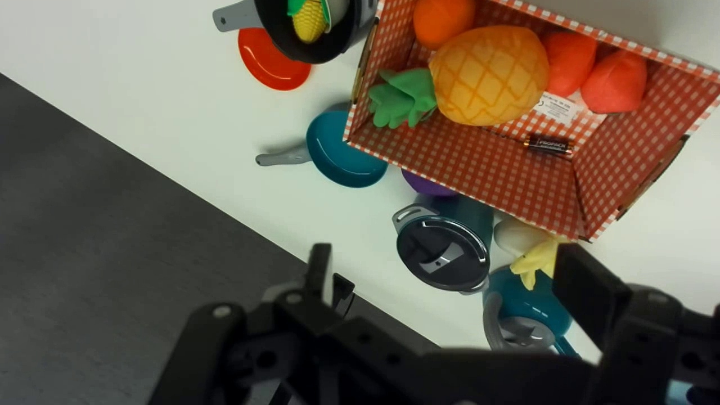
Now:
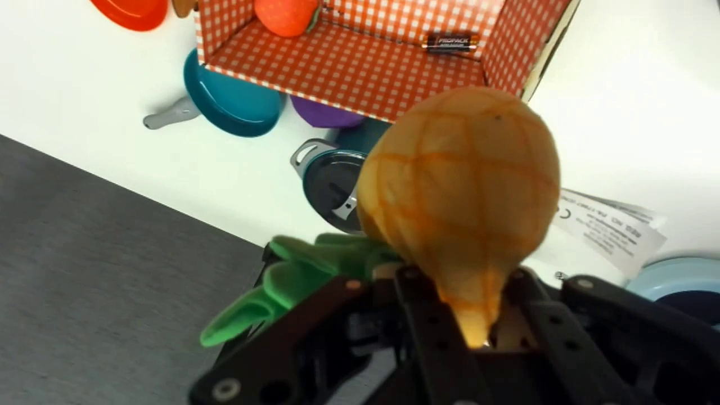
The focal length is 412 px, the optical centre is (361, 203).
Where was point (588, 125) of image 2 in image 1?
[654, 226]
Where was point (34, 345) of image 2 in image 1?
[92, 331]
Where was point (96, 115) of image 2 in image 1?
[213, 145]
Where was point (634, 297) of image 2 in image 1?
on the gripper
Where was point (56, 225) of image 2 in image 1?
[121, 220]
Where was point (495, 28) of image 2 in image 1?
[591, 140]
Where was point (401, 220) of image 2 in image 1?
moved
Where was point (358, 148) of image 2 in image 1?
[453, 217]
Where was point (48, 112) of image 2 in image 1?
[170, 136]
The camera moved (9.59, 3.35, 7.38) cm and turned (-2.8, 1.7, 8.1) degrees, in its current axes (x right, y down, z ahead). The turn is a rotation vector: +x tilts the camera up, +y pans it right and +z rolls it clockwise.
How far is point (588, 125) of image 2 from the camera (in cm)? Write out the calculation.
In image 1: (654, 226)
Lens distortion: small
Corrected for the turn = (654, 226) rotated by (2.8, -1.7, -8.1) degrees = (635, 166)
Parallax in x = 635 - 588 = 47 px
Pixels from centre = 635 - 361 = 274 px
Depth = (focal length * move right - pixels from centre * move ahead) / parallax = (412 * 9.59 - 274 * 7.38) / 47 = (3951.08 - 2022.12) / 47 = 1928.96 / 47 = 41.0 cm
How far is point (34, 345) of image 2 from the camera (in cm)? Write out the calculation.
In image 1: (92, 331)
Lens distortion: small
Corrected for the turn = (92, 331) rotated by (2.8, -1.7, -8.1) degrees = (98, 349)
Parallax in x = 98 - 34 = 64 px
Pixels from centre = 98 - 361 = -263 px
Depth = (focal length * move right - pixels from centre * move ahead) / parallax = (412 * 9.59 - (-263) * 7.38) / 64 = (3951.08 - (-1940.94)) / 64 = 5892.02 / 64 = 92.1 cm
